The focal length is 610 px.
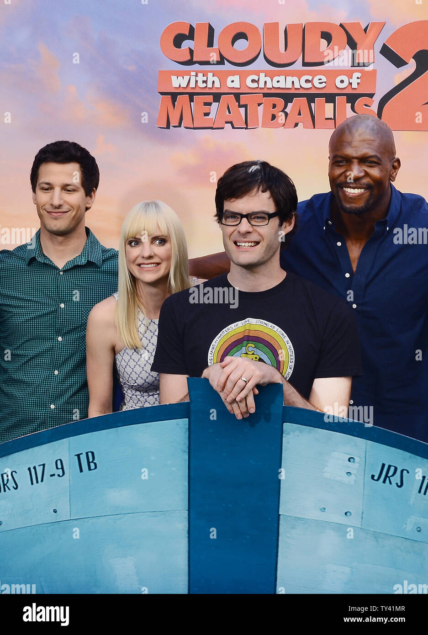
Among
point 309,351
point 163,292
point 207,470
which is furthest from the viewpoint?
point 163,292

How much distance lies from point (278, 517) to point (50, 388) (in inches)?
50.7

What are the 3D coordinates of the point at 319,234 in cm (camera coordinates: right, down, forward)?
(45, -36, 260)

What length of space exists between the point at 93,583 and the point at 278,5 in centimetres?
241

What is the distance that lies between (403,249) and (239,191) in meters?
0.90

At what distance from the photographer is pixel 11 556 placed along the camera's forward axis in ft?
5.60

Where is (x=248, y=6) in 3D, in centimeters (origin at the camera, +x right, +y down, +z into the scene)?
(15, -137, 267)

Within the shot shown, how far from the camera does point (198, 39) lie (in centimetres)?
267

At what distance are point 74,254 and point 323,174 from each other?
1183mm

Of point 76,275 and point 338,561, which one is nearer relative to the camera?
point 338,561

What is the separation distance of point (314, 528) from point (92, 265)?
150cm

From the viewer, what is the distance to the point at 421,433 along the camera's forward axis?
8.82 feet

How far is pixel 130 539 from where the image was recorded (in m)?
1.66

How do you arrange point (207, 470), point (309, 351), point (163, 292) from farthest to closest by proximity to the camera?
point (163, 292)
point (309, 351)
point (207, 470)

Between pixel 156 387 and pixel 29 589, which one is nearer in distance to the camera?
pixel 29 589

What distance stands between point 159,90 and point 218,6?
0.44 metres

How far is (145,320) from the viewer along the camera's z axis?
2400mm

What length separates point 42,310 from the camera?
2.54 metres

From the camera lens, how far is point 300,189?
9.23ft

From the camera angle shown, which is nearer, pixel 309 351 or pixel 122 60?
pixel 309 351

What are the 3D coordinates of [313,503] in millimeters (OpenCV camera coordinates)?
(264, 496, 1617)

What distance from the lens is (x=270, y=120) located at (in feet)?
8.89

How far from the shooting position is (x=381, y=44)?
2.65 meters
